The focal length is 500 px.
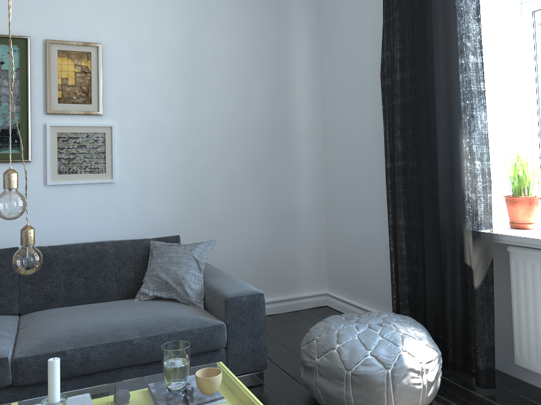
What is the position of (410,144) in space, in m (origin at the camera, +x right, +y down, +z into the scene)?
(0.83, -0.34, 2.95)

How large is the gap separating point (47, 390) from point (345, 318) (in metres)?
1.43

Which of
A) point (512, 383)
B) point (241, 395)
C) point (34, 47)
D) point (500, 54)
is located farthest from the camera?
point (241, 395)

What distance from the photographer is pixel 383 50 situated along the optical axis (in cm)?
312

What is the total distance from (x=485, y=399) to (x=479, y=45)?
1.73 meters

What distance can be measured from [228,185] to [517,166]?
2.00 metres

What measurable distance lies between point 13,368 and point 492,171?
2.58 metres

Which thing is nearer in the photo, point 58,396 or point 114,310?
point 58,396

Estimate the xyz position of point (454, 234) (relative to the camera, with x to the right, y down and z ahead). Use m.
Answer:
(0.98, 0.17, 2.70)

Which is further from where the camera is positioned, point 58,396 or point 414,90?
point 414,90

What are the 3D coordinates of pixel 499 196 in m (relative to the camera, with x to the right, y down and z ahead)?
(1.30, -0.04, 2.86)

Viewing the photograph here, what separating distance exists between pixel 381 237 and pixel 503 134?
1.07 meters

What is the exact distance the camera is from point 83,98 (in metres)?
3.35

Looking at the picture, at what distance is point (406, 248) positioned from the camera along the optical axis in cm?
303

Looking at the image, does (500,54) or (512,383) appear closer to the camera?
(512,383)

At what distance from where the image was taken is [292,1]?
396 centimetres

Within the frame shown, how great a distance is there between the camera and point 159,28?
11.6ft

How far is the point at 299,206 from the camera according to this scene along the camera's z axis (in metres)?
4.08

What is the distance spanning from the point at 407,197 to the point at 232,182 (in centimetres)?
139

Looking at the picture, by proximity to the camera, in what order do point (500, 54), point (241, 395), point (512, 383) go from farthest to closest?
point (241, 395) → point (500, 54) → point (512, 383)

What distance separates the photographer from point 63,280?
296 cm

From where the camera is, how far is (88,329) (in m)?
2.46

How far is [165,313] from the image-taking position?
2.69 m
